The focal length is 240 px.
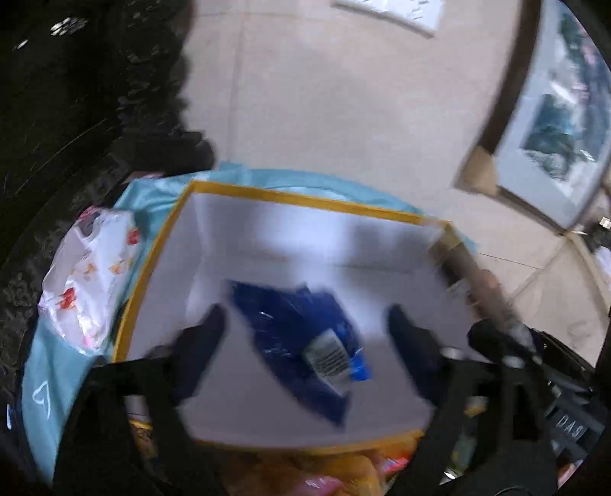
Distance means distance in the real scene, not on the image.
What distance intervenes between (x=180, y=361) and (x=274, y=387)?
0.569ft

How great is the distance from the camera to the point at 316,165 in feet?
1.41

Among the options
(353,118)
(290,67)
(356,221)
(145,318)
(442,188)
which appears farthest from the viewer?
(442,188)

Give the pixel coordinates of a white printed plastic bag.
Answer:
(88,282)

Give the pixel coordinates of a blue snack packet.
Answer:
[294,324]

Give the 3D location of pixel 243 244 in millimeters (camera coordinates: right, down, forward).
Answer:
(-78, 2, 295)

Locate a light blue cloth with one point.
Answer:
(41, 366)

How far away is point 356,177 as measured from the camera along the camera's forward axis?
1.459ft

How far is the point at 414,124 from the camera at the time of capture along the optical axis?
0.35 metres

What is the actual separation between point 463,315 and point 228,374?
0.27 meters

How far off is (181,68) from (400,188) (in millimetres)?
486

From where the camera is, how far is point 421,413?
19.7 centimetres

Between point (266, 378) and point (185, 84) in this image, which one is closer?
point (266, 378)

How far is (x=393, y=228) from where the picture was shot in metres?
0.27

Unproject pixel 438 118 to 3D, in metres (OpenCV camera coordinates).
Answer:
(0.244, -0.228, 0.332)

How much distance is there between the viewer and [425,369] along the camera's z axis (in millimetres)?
67

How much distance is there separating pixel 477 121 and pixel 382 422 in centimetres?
51.7

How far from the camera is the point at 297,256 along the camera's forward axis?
31.1cm

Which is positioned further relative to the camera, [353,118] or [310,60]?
[353,118]

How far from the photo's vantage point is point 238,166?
42.8 centimetres
